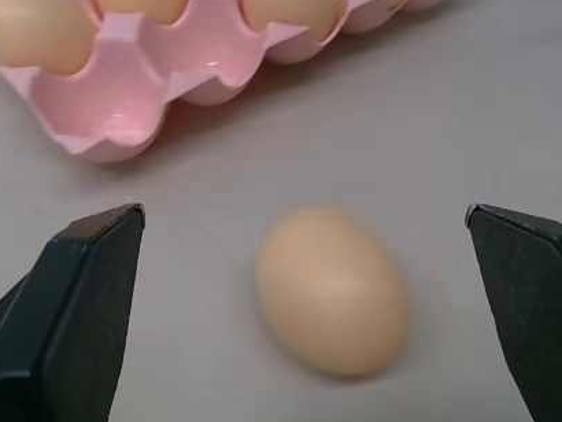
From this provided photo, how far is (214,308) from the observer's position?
16.1 cm

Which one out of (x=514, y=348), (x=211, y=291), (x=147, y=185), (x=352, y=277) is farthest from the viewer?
(x=147, y=185)

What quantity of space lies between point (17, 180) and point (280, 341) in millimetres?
115

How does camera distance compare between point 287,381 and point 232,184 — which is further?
point 232,184

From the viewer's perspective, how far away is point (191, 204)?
0.622ft

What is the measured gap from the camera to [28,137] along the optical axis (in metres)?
0.209

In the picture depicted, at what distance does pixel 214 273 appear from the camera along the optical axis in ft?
0.557

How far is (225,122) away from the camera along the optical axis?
0.220 meters

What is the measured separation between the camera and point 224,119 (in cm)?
22.1

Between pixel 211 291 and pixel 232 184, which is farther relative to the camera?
pixel 232 184

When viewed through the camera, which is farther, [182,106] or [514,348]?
[182,106]

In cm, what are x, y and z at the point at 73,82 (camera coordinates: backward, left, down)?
(-19.9, 7.9, -4.9)

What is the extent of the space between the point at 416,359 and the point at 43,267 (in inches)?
4.39

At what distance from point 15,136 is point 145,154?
5.5 centimetres

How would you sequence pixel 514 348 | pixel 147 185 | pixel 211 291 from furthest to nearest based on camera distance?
pixel 147 185, pixel 211 291, pixel 514 348

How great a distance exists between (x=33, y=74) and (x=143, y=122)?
0.042 meters

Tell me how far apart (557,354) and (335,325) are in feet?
0.214

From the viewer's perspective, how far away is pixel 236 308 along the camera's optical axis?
0.529 feet

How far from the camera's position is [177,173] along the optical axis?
20.0cm

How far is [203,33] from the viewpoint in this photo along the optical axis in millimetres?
223

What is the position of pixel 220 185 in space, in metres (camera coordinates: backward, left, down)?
(-0.196, 0.023, -0.009)

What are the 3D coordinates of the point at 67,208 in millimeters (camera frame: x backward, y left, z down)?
(-185, 75, -1)

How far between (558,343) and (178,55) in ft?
0.600
